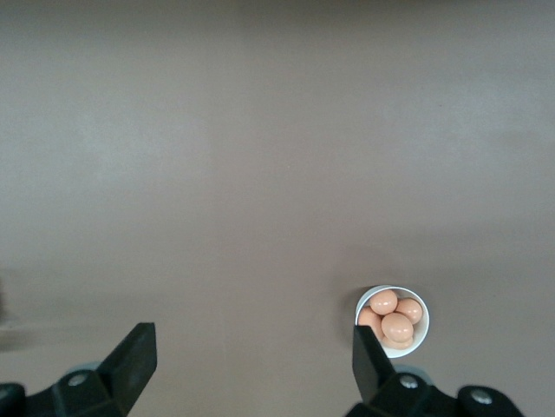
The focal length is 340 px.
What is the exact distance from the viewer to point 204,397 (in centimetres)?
58.7

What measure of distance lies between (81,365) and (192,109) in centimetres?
48.1

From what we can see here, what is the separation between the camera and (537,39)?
1.723 feet

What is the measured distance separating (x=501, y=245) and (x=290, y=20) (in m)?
0.505

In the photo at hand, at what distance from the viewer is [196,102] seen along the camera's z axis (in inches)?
21.04

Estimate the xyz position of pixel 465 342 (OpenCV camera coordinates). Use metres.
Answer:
(0.322, 0.230, 0.577)

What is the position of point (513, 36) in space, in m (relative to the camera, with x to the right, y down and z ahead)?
(0.369, -0.274, 0.525)

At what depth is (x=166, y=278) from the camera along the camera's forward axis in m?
0.565

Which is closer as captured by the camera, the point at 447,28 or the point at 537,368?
the point at 447,28

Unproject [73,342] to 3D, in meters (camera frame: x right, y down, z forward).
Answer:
(-0.358, 0.230, 0.576)

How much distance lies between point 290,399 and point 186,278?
28.2 cm

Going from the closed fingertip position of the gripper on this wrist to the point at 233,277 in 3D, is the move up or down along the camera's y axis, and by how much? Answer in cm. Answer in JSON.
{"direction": "down", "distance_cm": 5.4}

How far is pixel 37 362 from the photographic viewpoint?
1.899 feet

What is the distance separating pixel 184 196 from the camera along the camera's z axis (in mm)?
551

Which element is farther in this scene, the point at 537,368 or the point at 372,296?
the point at 537,368

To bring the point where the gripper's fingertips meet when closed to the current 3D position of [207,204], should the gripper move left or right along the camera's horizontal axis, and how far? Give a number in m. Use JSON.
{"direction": "left", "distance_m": 0.108}

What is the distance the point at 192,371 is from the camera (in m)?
0.582

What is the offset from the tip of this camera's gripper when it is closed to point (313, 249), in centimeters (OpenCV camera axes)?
(6.7, 0.7, 39.6)

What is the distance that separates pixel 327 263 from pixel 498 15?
18.74 inches

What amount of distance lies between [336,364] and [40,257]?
1.760ft

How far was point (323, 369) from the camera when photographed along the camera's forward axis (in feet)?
1.909

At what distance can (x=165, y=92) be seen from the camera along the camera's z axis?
0.533 metres

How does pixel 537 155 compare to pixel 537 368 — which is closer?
pixel 537 155

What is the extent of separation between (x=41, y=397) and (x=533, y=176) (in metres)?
0.673

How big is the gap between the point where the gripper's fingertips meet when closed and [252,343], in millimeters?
448
